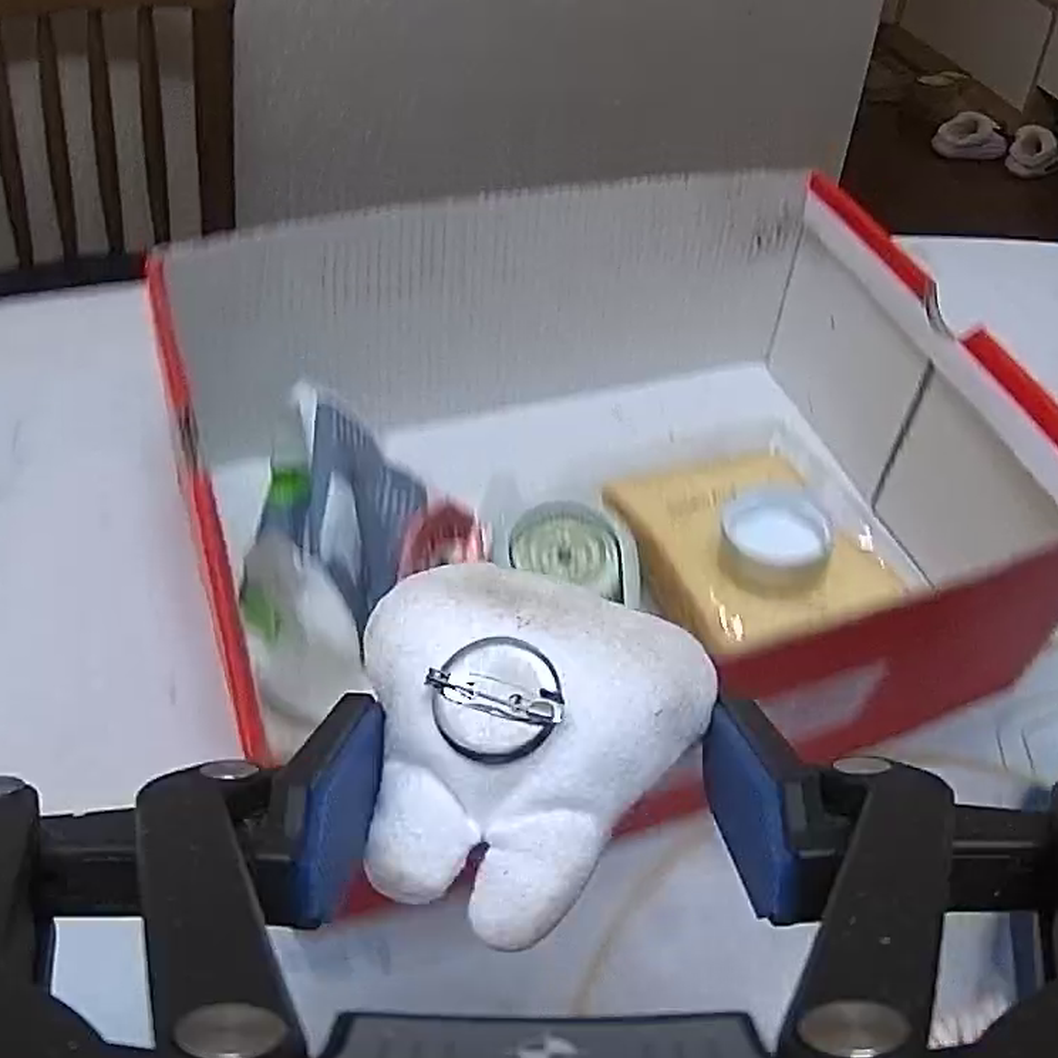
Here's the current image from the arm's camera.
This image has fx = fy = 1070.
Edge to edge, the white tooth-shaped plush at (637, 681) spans 4.0cm.
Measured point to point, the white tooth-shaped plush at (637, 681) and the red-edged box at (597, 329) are 32.9cm apart.
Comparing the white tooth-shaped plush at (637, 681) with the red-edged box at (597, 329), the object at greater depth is the red-edged box.
